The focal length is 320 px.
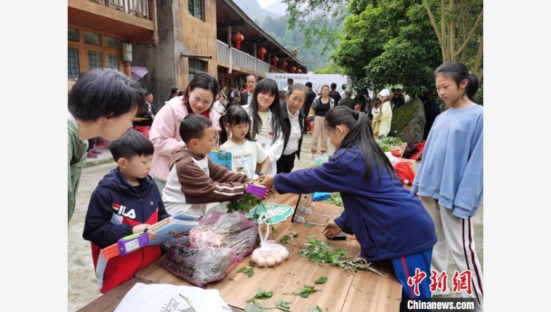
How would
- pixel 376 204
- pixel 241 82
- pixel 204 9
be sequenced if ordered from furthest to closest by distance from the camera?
pixel 241 82 → pixel 204 9 → pixel 376 204

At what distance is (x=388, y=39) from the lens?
466 inches

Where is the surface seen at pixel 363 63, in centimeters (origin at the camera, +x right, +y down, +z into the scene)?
(336, -353, 1237)

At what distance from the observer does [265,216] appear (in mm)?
2504

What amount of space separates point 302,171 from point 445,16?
21.5 feet

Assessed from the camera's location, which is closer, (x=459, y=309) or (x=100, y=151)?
(x=459, y=309)

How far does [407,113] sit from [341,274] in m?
10.1

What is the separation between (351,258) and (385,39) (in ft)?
37.9

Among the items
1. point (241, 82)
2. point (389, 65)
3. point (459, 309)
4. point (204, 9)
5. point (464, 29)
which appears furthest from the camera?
point (241, 82)

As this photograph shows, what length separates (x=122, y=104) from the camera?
145cm

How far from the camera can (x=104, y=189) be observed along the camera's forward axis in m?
1.88

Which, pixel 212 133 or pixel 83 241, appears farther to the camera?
pixel 83 241

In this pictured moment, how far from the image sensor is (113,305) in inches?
61.6

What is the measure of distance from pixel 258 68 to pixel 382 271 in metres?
20.1

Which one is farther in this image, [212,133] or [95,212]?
[212,133]

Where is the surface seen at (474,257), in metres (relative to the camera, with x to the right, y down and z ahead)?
(1.54, 0.78, 2.50)

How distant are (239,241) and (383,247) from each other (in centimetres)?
87

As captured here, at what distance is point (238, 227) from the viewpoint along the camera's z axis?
2080 millimetres

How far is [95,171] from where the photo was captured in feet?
23.1

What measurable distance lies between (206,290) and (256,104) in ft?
7.98

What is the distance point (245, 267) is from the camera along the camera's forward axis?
6.16 feet

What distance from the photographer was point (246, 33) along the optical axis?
18.5 meters

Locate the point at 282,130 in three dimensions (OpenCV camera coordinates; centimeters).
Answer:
(8, -29, 368)
